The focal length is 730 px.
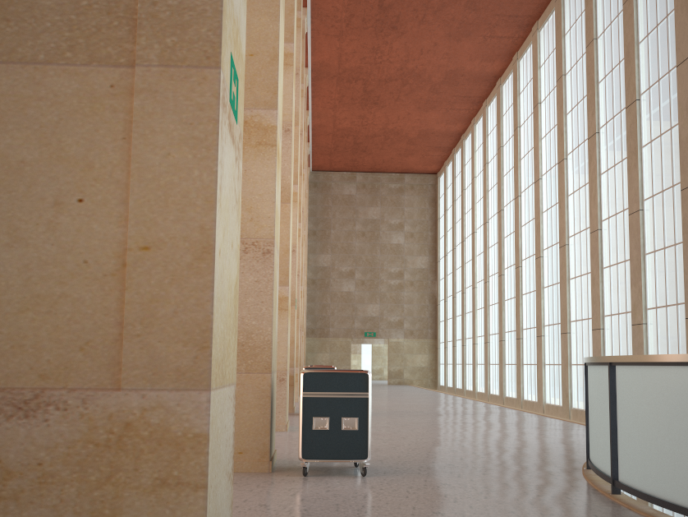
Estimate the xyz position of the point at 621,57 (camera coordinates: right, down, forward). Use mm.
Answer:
(9270, -6717, 24471)

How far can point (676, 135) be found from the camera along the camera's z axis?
67.2 feet

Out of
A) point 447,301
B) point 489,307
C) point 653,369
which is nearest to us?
point 653,369

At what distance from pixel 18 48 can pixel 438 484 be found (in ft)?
24.7

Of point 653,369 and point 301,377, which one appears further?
point 301,377

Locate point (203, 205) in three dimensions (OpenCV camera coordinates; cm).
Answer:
(-89, -33, 463)

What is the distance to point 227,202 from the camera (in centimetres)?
517

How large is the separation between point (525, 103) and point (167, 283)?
110ft

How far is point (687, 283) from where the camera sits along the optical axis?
1929 cm

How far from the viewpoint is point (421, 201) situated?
60.1m

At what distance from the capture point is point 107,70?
188 inches

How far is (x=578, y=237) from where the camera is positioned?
91.5 feet

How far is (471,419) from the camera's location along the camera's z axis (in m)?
21.8

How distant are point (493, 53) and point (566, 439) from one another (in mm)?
25651

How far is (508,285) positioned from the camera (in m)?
37.8

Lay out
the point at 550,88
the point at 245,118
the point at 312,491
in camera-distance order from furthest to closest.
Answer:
1. the point at 550,88
2. the point at 245,118
3. the point at 312,491

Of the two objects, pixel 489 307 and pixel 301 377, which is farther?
pixel 489 307

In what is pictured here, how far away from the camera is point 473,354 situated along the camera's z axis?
45.0m

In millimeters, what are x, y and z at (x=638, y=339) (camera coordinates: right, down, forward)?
(9042, 2473, 22111)

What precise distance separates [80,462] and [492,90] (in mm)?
40549

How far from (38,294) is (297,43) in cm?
2247

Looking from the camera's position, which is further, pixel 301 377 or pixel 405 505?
pixel 301 377

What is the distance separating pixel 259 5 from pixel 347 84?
99.4 feet
